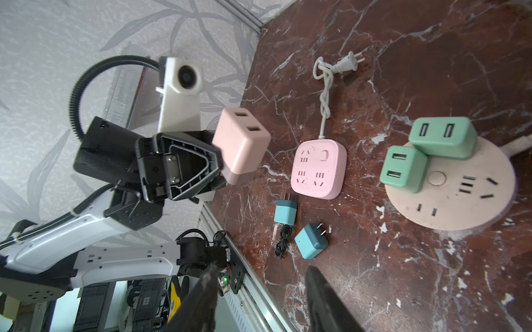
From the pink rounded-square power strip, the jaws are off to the left as seen in the photo.
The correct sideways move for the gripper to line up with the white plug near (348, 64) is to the right.
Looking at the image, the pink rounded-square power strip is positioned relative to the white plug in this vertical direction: down.
